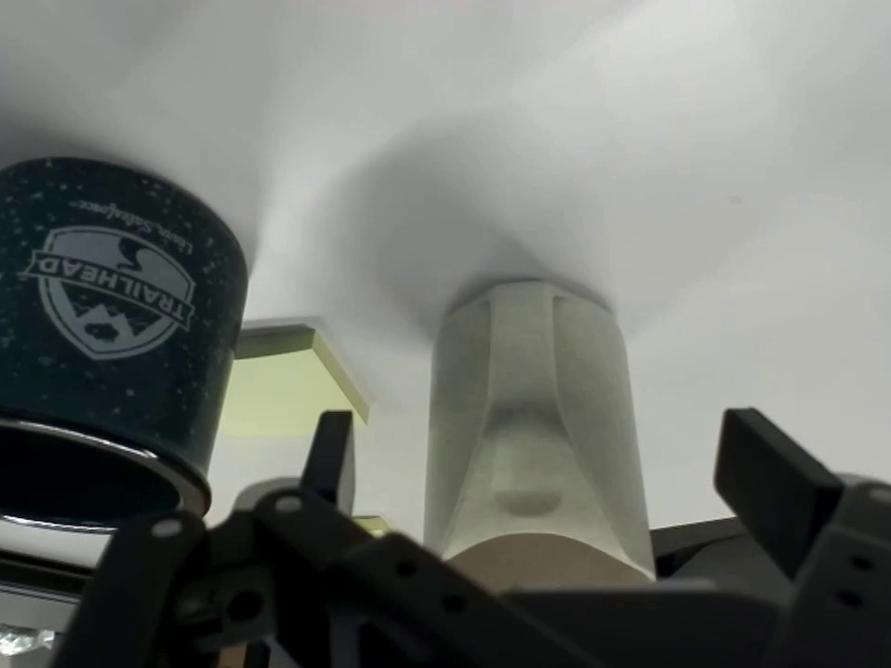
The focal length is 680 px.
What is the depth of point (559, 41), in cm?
17.2
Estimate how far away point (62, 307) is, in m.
0.184
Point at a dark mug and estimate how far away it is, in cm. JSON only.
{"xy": [33, 401], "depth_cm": 17.0}
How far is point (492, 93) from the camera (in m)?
0.186
